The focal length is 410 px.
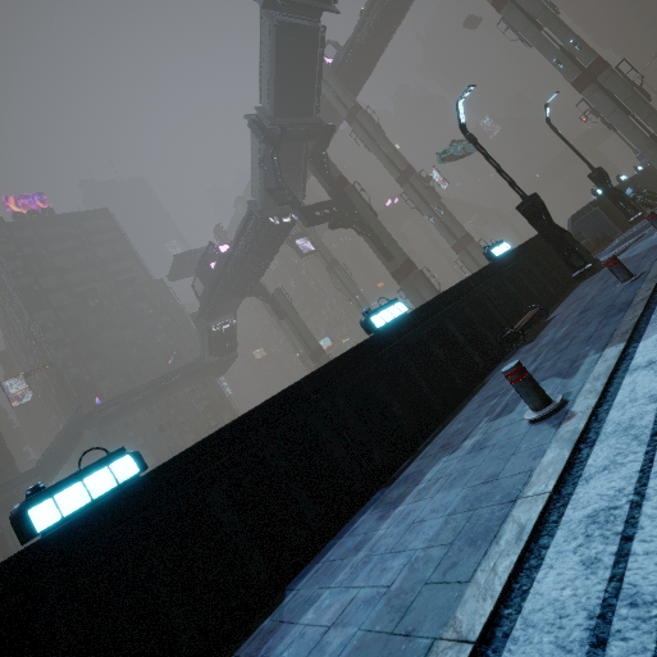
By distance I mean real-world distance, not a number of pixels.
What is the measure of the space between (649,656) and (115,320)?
6670 centimetres

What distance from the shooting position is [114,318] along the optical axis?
196ft

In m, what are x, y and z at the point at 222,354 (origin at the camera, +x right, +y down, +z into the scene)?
(-12.94, 3.01, 49.53)

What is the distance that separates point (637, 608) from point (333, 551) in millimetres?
3697

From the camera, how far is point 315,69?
29926 mm

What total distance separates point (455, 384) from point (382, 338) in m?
1.68

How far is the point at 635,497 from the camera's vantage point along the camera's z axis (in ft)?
7.87

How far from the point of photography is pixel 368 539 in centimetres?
455

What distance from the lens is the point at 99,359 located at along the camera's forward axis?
55.8m

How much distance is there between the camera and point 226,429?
5582 mm

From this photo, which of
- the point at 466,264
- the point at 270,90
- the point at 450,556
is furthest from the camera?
the point at 466,264

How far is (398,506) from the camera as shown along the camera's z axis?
4886 millimetres

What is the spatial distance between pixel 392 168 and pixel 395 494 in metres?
41.5

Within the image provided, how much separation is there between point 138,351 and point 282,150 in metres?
40.1

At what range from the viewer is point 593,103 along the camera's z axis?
97.0 ft

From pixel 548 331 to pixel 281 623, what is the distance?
754 cm

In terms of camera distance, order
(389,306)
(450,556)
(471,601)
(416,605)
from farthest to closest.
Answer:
(389,306)
(450,556)
(416,605)
(471,601)

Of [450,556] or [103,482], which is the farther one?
[103,482]

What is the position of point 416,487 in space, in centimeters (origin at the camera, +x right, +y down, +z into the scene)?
(107, 192, 510)

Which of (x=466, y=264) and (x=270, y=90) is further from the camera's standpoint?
(x=466, y=264)

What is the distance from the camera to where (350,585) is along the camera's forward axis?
3.79 m

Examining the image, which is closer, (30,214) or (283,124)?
(283,124)

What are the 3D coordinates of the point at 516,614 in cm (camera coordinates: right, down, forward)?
(98, 149, 224)
